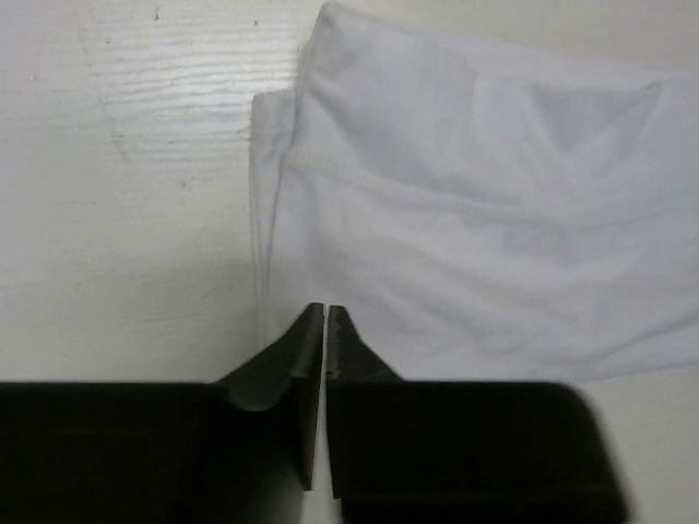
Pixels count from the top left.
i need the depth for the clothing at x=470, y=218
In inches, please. Around 9.1 in.
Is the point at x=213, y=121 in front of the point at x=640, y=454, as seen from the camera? Yes.
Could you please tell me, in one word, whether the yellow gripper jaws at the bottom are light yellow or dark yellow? Black
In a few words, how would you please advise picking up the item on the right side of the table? Gently pinch an edge and lift slowly.
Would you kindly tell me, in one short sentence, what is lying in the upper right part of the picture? It is a folded piece of white fabric.
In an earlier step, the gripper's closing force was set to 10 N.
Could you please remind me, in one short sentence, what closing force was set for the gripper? The closing force was set to 10 N.
